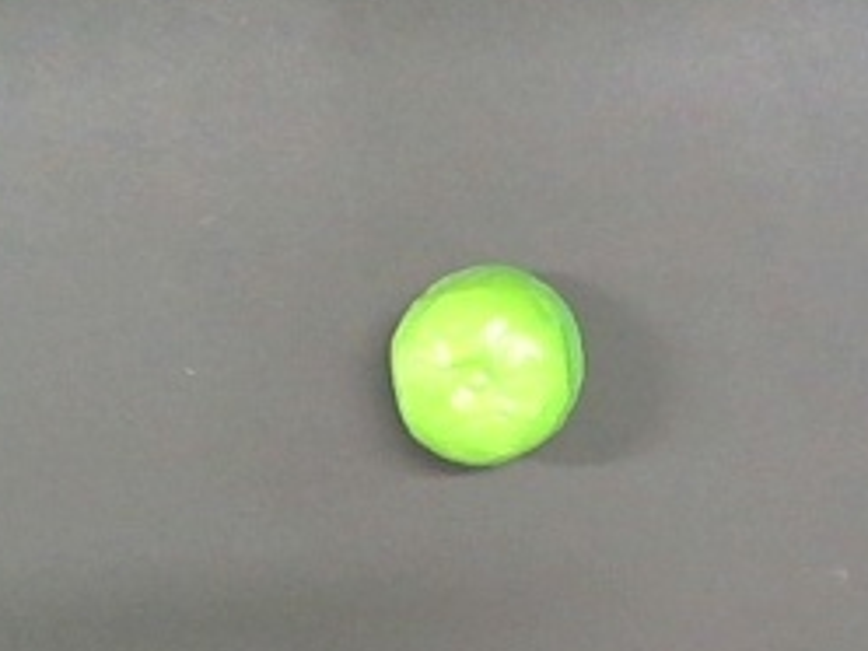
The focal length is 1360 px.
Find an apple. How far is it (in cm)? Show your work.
Position in the image: (488, 365)
Edge pixels: (463, 269), (511, 459)
Size in the image = √((511 - 463)² + (459 - 269)²) = 196 px
True size ≈ 7.3 cm
Distance = focal length × true size / size in the image = 1360 × 7.3 / 196 = 50.7 cm
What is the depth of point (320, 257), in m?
0.564
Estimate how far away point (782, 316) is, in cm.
56.6
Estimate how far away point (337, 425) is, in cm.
57.8
